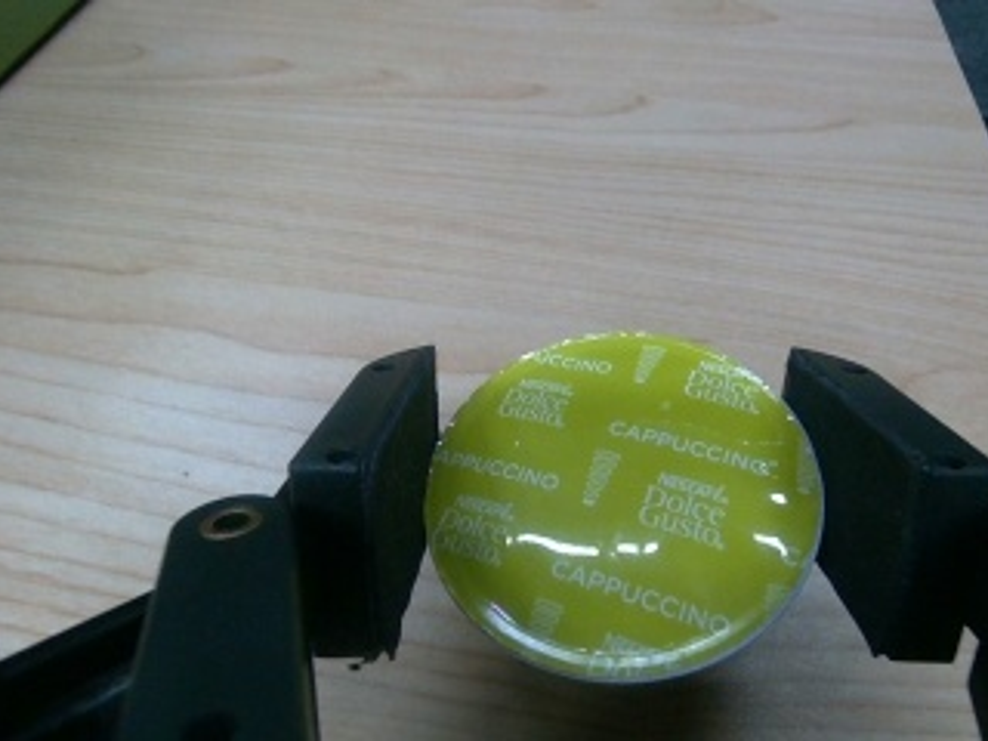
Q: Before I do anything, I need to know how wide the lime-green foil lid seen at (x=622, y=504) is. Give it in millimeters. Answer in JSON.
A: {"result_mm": 45}
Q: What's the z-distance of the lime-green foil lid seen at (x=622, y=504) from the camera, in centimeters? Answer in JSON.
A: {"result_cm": 7.5}
